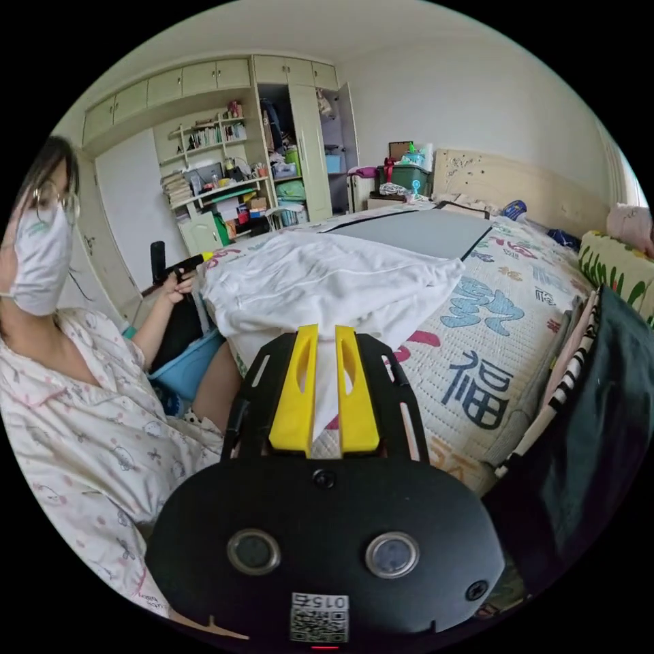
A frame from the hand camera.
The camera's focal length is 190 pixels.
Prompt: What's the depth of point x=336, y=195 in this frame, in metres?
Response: 3.482 m

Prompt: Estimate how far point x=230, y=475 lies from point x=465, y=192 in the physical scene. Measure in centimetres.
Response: 325.4 cm

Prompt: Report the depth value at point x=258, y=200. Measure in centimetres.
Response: 276.8 cm

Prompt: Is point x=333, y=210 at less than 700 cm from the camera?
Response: Yes

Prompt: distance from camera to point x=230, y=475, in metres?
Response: 0.044 m

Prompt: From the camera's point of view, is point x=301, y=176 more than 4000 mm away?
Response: No

